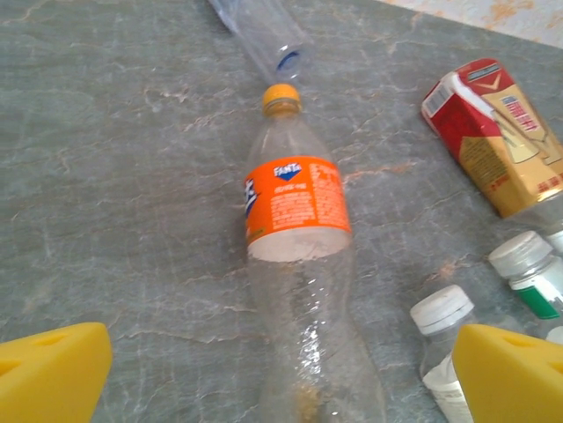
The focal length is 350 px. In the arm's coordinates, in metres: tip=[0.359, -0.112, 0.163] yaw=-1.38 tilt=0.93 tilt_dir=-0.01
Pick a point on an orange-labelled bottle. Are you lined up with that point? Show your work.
Orange-labelled bottle: pixel (299, 264)
Where the gripper would land if lowered straight down: (228, 363)
Gap right in the picture ≈ 0.032 m
Gap up in the picture ≈ 0.050 m
Picture right, in the arm's axes = (cos(yaw), sin(yaw)) = (cos(-1.38), sin(-1.38)) = (0.190, -0.982)
Picture up, in the arm's axes = (-sin(yaw), cos(yaw)) = (0.982, 0.190)
Move = gap right * picture right + gap up * picture up = 0.032 * (0.190, -0.982) + 0.050 * (0.982, 0.190) = (0.055, -0.022) m
Goal = tip + move = (0.359, -0.112) + (0.055, -0.022) = (0.414, -0.134) m
Distance to move = sqrt(0.055^2 + (-0.022)^2) = 0.059 m
Lined up (within 0.02 m)? 0.059 >= 0.02, so no
